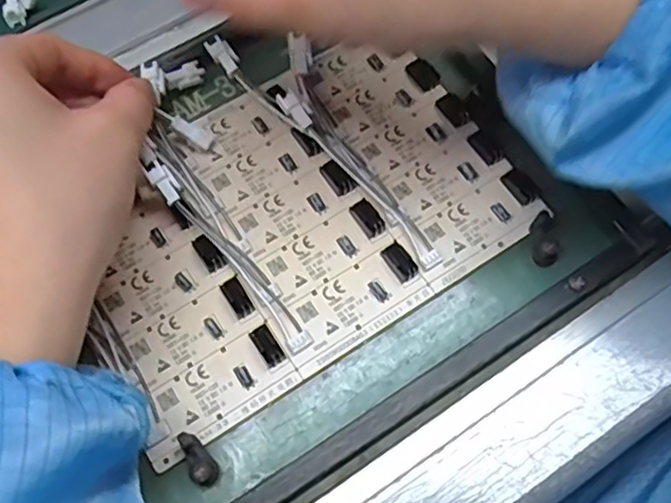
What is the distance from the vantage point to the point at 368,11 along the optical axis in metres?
0.200

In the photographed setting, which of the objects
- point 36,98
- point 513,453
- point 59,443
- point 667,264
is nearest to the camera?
point 59,443

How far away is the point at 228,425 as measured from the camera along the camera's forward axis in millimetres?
252

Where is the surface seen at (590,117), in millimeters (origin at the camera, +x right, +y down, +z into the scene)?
(80, -42, 202)

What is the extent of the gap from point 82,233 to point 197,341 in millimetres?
81

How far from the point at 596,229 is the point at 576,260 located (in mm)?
16

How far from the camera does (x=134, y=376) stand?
0.257m

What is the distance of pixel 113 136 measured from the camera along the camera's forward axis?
219 millimetres

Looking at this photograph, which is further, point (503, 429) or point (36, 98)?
point (503, 429)

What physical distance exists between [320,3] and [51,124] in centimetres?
9.4

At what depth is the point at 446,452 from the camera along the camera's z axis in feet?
0.781

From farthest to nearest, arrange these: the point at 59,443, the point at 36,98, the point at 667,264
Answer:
the point at 667,264 > the point at 36,98 > the point at 59,443

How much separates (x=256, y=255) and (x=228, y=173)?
1.68 inches

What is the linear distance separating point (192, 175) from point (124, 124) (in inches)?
2.34

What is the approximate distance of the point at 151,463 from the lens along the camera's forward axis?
9.71 inches

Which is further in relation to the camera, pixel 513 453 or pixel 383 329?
pixel 383 329

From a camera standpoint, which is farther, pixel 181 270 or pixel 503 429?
pixel 181 270

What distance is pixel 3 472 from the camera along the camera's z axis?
14.5 cm

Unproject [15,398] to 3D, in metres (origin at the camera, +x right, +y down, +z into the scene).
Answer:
(-0.077, 0.035, 0.155)

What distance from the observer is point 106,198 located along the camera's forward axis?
208 millimetres

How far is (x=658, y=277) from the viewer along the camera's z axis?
10.25 inches

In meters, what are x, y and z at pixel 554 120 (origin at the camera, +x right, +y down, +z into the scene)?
(0.074, -0.044, 0.217)
